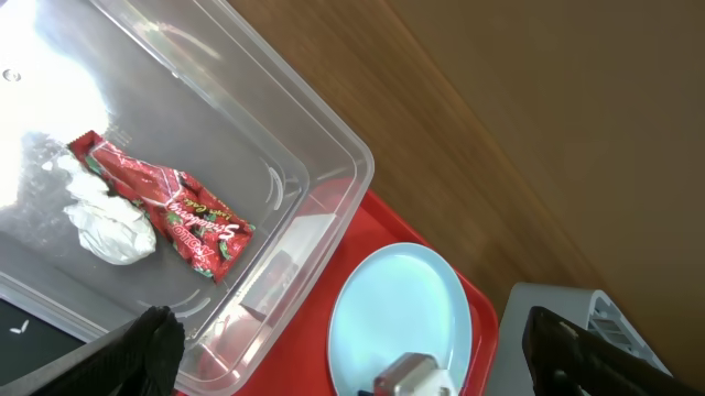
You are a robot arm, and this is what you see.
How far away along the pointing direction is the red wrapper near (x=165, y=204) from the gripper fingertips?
16.2 cm
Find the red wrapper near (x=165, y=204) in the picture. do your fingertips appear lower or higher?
Lower
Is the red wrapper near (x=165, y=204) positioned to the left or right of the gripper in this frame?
Left
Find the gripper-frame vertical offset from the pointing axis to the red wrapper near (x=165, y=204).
Down by 4.6 cm
